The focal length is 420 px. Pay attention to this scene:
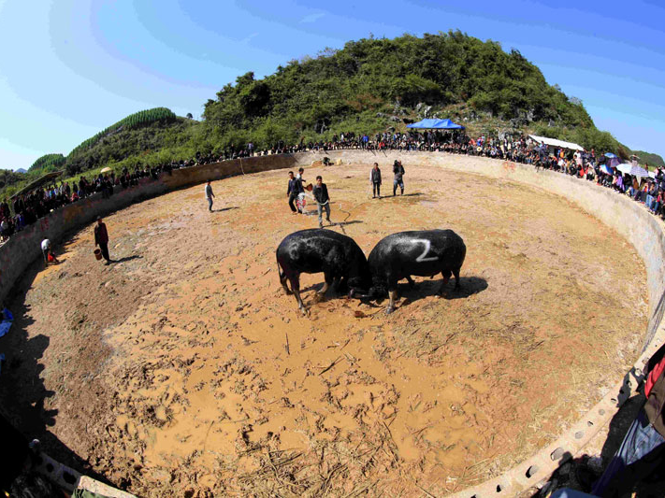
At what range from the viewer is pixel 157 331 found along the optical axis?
29.9ft

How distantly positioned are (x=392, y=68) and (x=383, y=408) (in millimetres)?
43025

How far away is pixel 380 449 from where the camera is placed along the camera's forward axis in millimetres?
5974

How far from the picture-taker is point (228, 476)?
5.80m

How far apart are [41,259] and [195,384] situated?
10.3m

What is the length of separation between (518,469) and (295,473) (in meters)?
2.90

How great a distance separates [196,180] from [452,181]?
1465 centimetres

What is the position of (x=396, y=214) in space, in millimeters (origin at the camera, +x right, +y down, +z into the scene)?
(2418, -1311, 15831)

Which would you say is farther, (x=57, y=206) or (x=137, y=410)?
(x=57, y=206)

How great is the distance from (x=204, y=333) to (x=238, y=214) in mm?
8955

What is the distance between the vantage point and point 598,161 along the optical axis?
777 inches

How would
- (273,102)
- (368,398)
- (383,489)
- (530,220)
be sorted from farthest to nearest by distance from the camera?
(273,102) > (530,220) > (368,398) > (383,489)

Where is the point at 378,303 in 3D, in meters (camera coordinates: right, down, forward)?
(1.04, 1.22, 9.44)

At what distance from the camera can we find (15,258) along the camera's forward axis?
1287 cm

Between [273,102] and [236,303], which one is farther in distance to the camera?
[273,102]

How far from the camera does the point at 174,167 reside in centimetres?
2523

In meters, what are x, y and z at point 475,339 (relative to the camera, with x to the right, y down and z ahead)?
(2.76, 1.74, 7.98)

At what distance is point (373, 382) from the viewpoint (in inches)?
282

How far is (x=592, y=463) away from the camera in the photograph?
159 inches

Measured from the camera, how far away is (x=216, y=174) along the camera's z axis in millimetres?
25924

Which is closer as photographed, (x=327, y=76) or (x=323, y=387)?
(x=323, y=387)

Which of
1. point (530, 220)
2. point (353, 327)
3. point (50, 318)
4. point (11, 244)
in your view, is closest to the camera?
point (353, 327)

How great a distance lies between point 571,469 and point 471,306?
5.10 m
